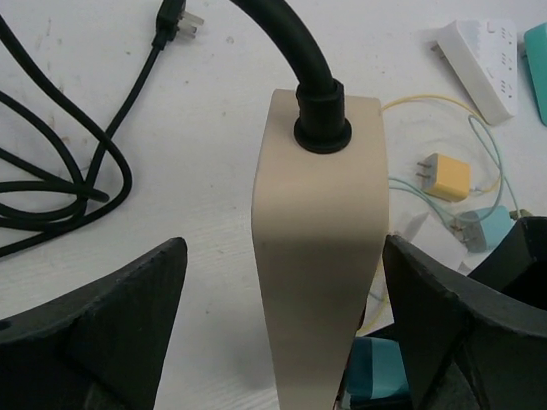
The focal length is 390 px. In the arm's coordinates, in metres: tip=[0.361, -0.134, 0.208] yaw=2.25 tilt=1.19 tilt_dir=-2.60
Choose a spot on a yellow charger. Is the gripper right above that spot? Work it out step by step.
Yellow charger: pixel (446, 174)
Where the gripper would land: (285, 241)
Gap right in the picture ≈ 0.222 m
Gap up in the picture ≈ 0.108 m
Picture right, in the arm's axes = (cos(yaw), sin(yaw)) = (cos(2.25), sin(2.25)) = (-0.628, 0.778)
Picture up, in the arm's axes = (-sin(yaw), cos(yaw)) = (-0.778, -0.628)
Move = gap right × picture right + gap up × picture up = 0.222 × (-0.628, 0.778) + 0.108 × (-0.778, -0.628) = (-0.223, 0.105) m
Goal = tip + move = (0.361, -0.134) + (-0.223, 0.105) = (0.138, -0.029) m
Distance to move = √((-0.223)² + 0.105²) = 0.246 m
Lined up (within 0.02 m)? 0.246 ≥ 0.02, so no
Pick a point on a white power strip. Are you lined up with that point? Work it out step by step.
White power strip: pixel (479, 48)
Where the gripper would land: (285, 241)
Gap right in the picture ≈ 0.277 m
Gap up in the picture ≈ 0.265 m
Picture right, in the arm's axes = (cos(yaw), sin(yaw)) = (cos(2.25), sin(2.25)) = (-0.628, 0.778)
Picture up, in the arm's axes = (-sin(yaw), cos(yaw)) = (-0.778, -0.628)
Move = gap right × picture right + gap up × picture up = 0.277 × (-0.628, 0.778) + 0.265 × (-0.778, -0.628) = (-0.380, 0.049) m
Goal = tip + move = (0.361, -0.134) + (-0.380, 0.049) = (-0.019, -0.085) m
Distance to move = √((-0.380)² + 0.049²) = 0.383 m
Lined up (within 0.02 m)? 0.383 ≥ 0.02, so no
